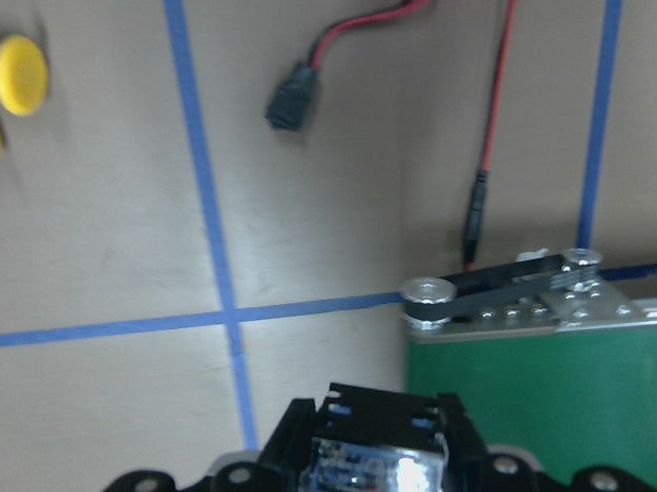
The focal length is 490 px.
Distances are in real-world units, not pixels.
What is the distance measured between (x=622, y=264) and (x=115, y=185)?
1.089 ft

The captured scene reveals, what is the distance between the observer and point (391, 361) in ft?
1.146

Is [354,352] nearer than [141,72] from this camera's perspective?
No

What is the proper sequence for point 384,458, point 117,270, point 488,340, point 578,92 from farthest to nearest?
point 117,270
point 578,92
point 488,340
point 384,458

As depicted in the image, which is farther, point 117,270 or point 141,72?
point 117,270

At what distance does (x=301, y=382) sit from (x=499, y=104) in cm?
22.5

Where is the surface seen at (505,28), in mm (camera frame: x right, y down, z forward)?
(98, -121, 273)

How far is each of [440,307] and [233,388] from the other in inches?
6.76

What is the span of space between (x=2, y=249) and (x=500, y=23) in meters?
0.320

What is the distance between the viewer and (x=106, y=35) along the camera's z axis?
0.857 ft

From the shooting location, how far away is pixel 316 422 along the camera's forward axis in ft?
0.466

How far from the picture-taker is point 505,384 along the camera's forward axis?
275 mm

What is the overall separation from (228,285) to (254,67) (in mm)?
135

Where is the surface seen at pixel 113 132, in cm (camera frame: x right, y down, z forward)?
(-12.2, -6.4, 27.9)

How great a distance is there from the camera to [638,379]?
282 millimetres

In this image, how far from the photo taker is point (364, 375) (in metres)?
0.352

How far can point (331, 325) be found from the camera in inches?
13.20

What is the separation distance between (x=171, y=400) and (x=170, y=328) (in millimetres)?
58

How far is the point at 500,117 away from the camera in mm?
291

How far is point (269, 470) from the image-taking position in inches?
4.28

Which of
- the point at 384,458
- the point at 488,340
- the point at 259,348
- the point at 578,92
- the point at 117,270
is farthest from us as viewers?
the point at 259,348

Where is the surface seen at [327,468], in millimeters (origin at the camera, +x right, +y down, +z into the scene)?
(0, 54, 119)

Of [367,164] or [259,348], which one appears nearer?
[367,164]
